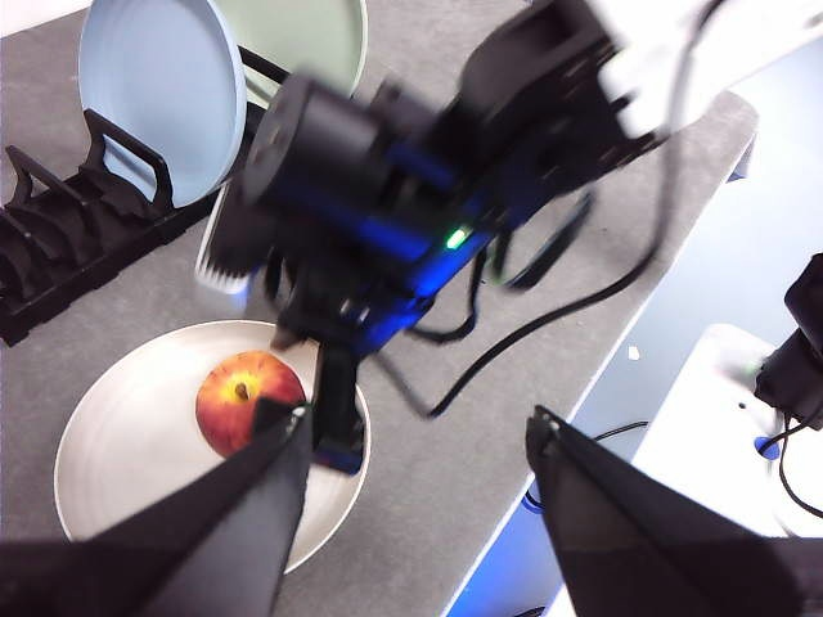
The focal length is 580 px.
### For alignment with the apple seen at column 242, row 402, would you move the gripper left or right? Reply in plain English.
Left!

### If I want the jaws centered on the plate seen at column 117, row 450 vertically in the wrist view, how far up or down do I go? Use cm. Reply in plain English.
Move 16.0 cm down.

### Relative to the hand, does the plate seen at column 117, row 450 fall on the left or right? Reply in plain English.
Pretty sure it's left.

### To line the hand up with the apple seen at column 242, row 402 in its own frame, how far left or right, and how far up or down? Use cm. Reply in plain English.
It's 11.3 cm left and 11.4 cm down in the gripper's frame.

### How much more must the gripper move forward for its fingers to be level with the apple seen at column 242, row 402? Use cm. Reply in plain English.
Around 21.3 cm to go.

